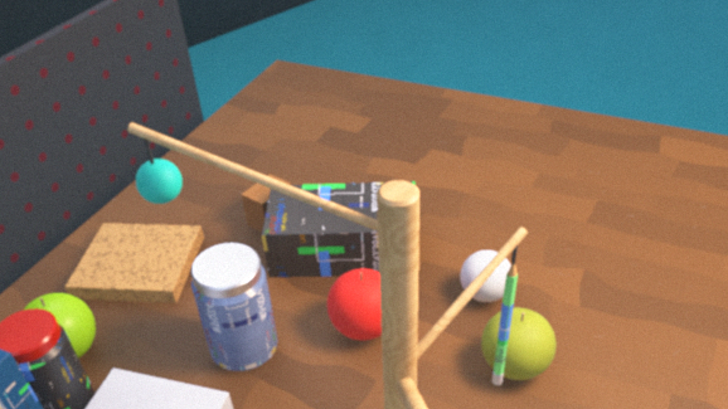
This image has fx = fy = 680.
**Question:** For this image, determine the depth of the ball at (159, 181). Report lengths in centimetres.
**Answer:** 40.6 centimetres

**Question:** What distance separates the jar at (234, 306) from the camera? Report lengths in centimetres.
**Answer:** 62.9 centimetres

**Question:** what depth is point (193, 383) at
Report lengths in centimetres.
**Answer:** 68.1 centimetres

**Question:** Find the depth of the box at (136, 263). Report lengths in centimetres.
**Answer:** 80.0 centimetres

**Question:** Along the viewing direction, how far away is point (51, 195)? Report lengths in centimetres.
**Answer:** 111.2 centimetres

